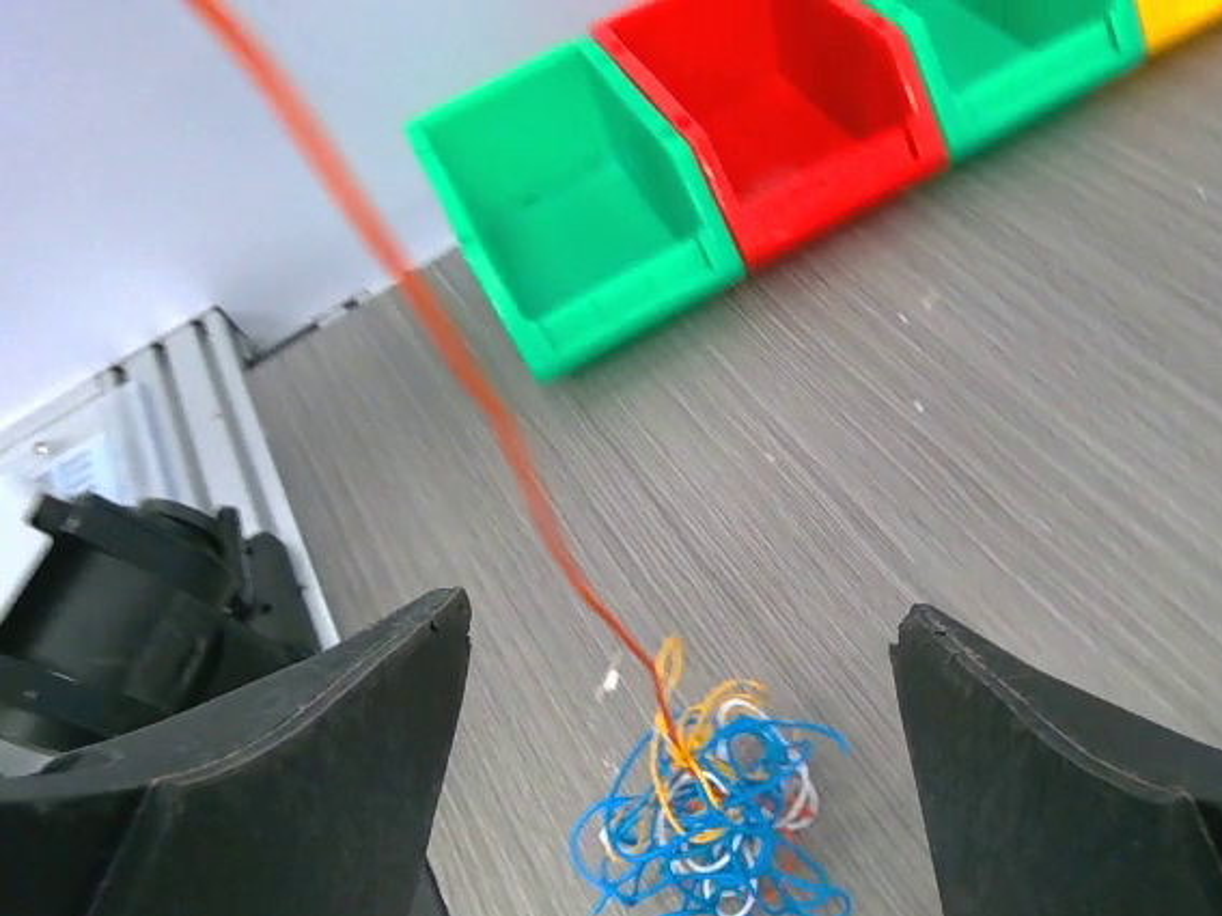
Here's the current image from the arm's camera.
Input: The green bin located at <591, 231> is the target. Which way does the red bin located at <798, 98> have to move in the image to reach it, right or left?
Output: left
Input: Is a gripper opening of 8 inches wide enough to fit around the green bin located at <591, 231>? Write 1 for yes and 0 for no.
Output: 1
